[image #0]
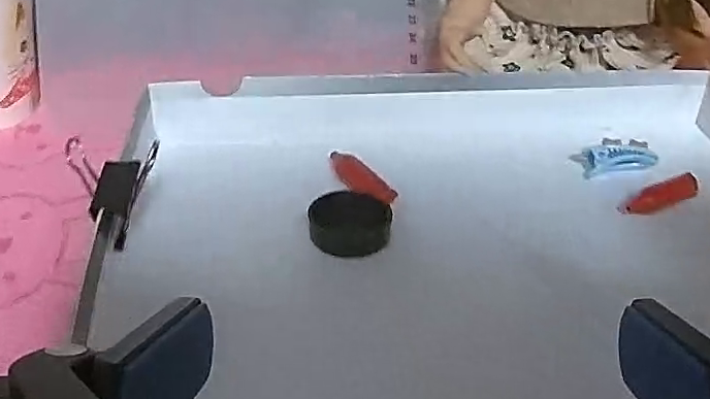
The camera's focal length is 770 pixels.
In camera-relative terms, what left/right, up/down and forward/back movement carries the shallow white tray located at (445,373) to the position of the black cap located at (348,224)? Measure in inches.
left by 1.4, then up by 1.8, then forward by 2.0

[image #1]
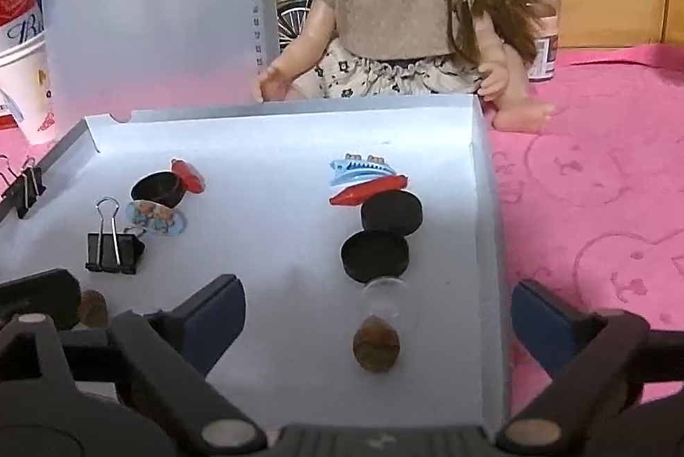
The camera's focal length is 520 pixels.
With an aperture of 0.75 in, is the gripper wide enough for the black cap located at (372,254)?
nope

